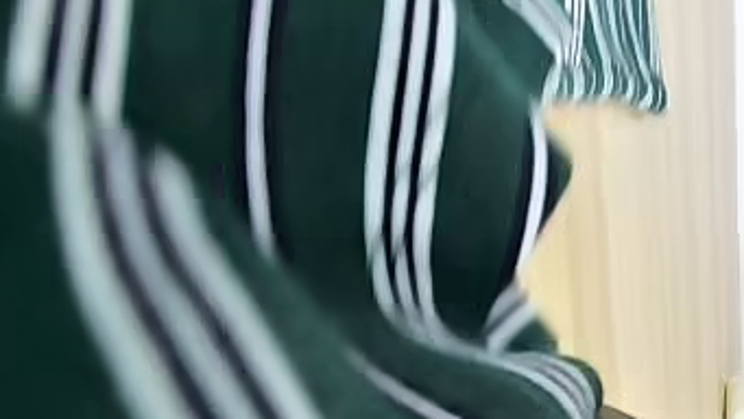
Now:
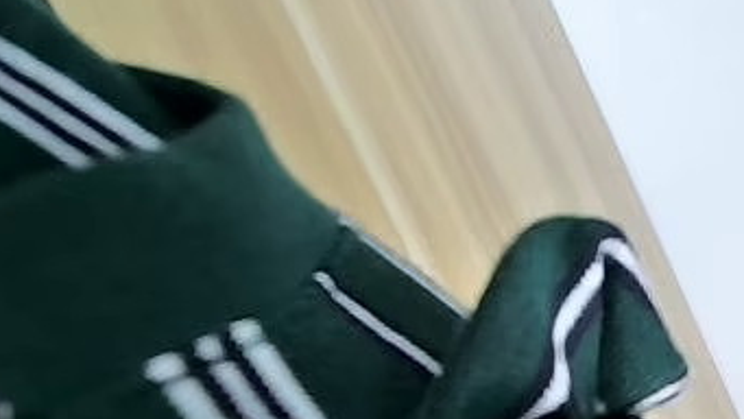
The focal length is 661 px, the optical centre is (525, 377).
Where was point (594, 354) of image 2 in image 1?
moved
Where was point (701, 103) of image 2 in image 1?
out of view
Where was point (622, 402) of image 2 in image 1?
on the gripper
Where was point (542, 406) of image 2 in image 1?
moved
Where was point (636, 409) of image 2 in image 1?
on the gripper
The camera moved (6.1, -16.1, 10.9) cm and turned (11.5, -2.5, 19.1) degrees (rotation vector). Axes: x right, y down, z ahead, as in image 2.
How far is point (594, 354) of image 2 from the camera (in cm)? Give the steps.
In image 1: it moved, so can't triangulate
Depth by eye ≈ 8.7 cm
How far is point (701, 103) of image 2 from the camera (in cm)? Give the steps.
In image 1: out of view, so can't triangulate
Depth by eye ≈ 51.7 cm
